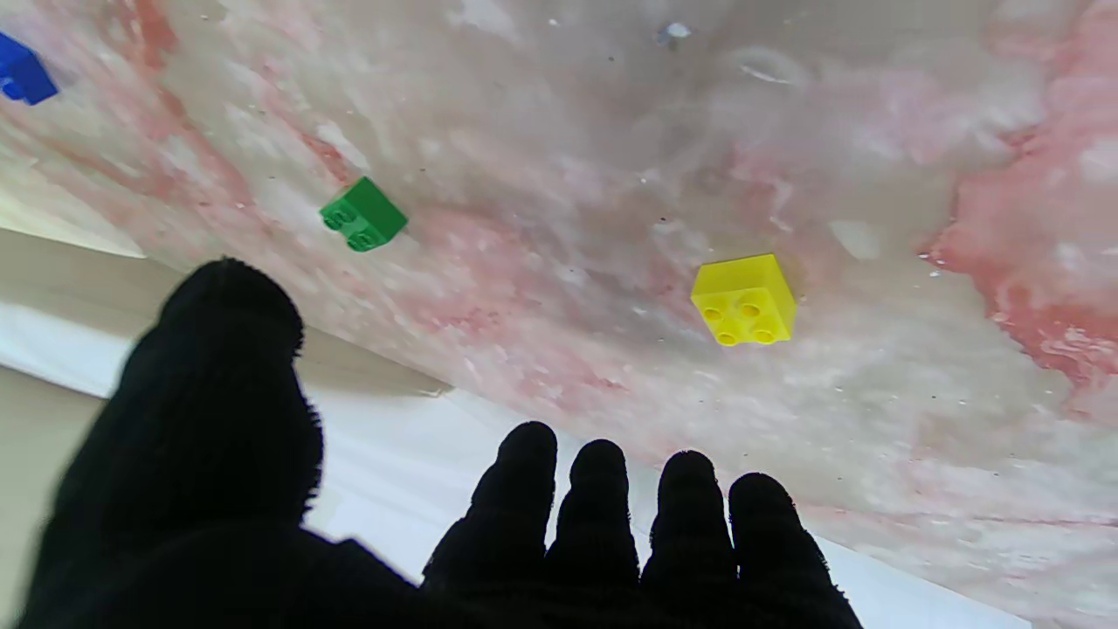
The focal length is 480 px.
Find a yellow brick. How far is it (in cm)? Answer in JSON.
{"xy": [744, 300], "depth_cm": 19.4}
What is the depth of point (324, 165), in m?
0.270
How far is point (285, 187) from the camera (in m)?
0.303
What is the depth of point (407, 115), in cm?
21.7
